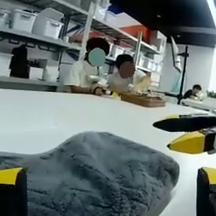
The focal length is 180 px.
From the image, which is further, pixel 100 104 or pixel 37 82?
pixel 37 82

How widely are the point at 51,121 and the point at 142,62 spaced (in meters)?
3.670

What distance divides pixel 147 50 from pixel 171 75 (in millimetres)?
1689

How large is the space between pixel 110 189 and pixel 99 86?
4.189 feet

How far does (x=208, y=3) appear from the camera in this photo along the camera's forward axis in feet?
7.952

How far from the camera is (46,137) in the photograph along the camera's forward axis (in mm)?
405

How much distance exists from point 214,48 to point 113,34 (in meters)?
3.835

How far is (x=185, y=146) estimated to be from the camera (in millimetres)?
201

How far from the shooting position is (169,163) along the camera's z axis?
0.808 feet

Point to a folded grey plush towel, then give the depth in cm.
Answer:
(82, 185), 17.1 cm

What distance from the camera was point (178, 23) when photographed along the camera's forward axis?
4322mm

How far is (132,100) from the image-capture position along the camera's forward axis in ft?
4.368

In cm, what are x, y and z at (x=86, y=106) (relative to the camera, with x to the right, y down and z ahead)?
(-10.5, -0.6, 86.9)

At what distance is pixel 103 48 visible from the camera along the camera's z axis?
1.695m

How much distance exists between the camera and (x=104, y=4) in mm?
2658

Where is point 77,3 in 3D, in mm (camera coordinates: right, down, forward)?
(-580, -1959, 2939)

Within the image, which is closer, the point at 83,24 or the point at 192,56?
the point at 83,24

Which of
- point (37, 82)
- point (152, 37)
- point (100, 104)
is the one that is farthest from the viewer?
point (152, 37)
